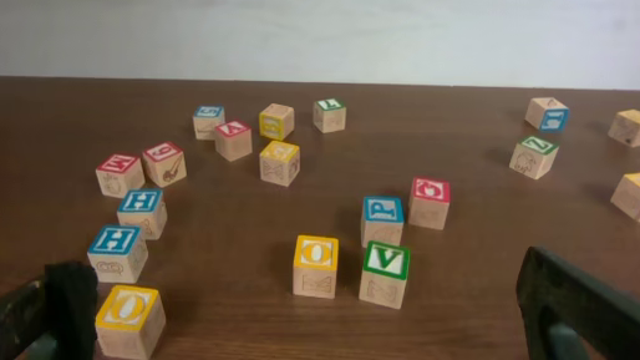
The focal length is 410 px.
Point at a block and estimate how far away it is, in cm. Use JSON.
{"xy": [316, 248], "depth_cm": 29.2}
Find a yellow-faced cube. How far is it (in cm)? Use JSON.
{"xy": [278, 115], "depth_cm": 46.9}
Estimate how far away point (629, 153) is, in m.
0.454
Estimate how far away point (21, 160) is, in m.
0.446
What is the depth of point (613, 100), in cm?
57.6
